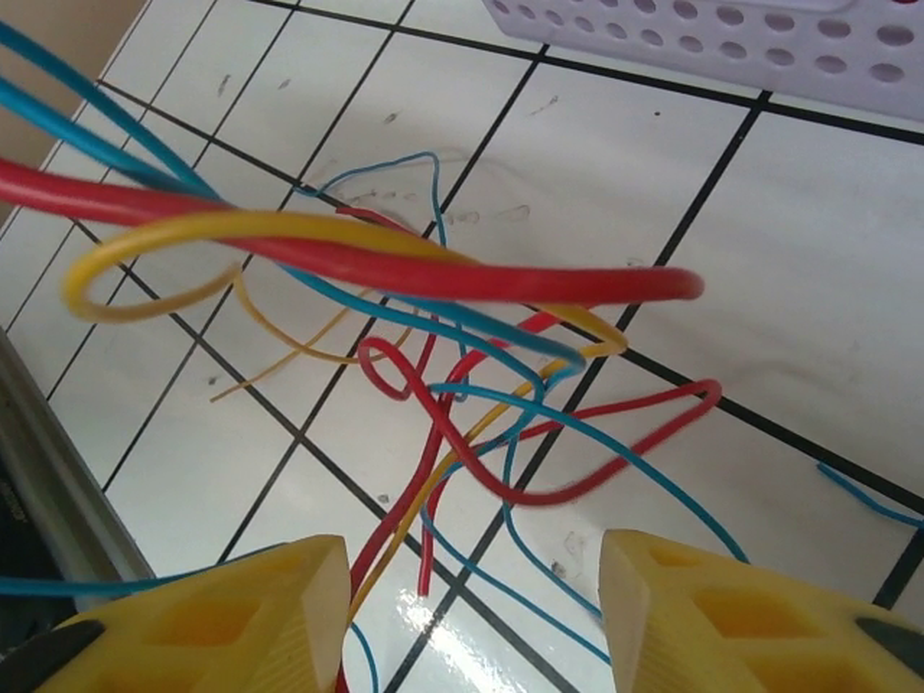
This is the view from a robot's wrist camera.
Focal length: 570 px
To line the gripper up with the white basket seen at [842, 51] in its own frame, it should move 10.6 cm right and 7.7 cm up.
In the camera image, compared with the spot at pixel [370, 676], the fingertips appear higher.
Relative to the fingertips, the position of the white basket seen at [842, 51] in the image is higher.
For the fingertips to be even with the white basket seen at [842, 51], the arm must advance 11.5 cm.
